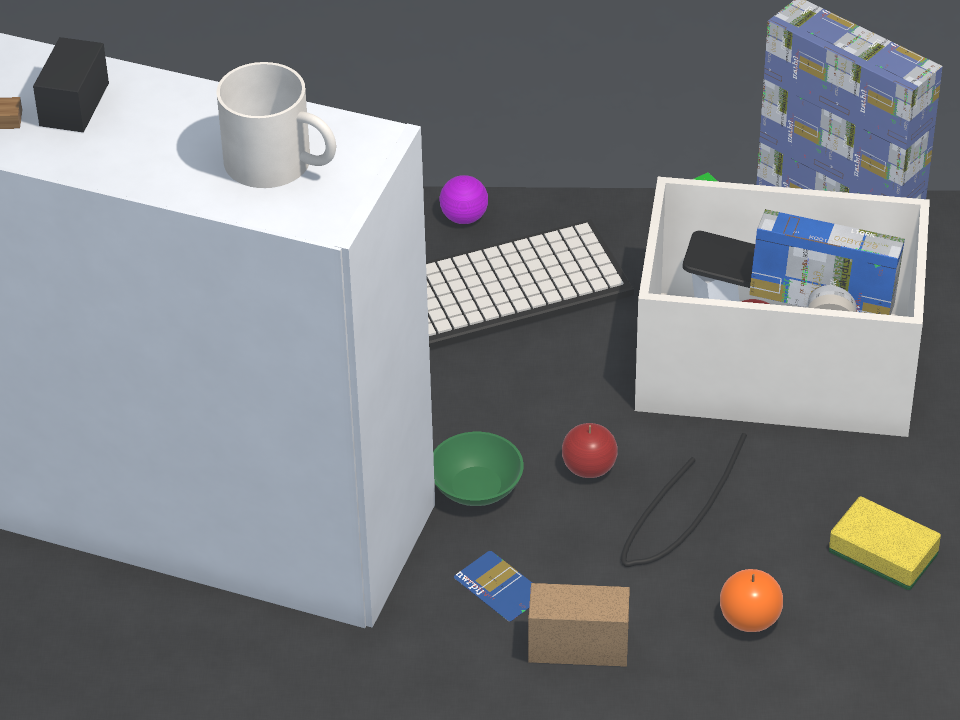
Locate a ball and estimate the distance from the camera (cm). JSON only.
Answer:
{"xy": [463, 199], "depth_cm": 336.5}

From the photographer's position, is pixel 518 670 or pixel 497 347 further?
pixel 497 347

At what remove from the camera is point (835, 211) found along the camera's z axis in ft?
10.455

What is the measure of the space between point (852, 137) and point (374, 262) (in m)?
0.766

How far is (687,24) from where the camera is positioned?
15.299 feet

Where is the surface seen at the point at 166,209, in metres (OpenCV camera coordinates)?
(-0.287, -0.138, 2.639)

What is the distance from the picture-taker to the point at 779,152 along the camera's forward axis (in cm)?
332.1

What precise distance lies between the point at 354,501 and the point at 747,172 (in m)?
1.712

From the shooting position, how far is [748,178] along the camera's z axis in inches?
172.81

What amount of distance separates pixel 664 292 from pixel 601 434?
0.951ft

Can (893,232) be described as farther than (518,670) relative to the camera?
Yes

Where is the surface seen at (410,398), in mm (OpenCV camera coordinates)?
(-70, 39, 2899)

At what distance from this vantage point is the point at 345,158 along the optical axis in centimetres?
268.7

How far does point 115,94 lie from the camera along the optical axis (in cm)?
275.9

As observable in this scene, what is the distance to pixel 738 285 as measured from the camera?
3.285m

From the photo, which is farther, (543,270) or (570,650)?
(543,270)

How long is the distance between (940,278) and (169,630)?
3.271 feet

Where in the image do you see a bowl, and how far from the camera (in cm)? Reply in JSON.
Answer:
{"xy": [476, 468], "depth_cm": 311.6}

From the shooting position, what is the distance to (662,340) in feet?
10.167
